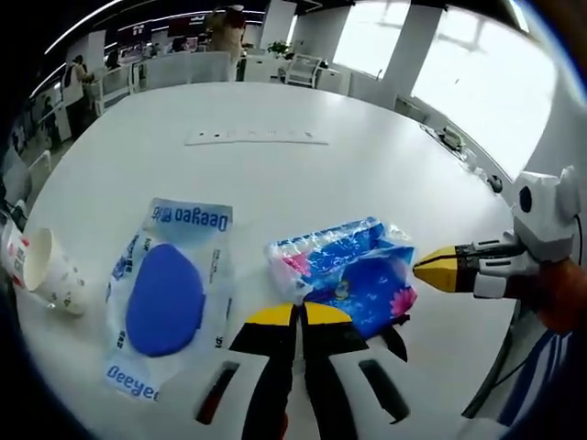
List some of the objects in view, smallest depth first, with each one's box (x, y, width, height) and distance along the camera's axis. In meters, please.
blue oval object: [126, 244, 79, 114], 0.125 m
white blue plastic packet: [104, 199, 130, 202], 0.129 m
white blue plastic packet: [266, 217, 151, 121], 0.149 m
white strip: [184, 126, 145, 20], 0.319 m

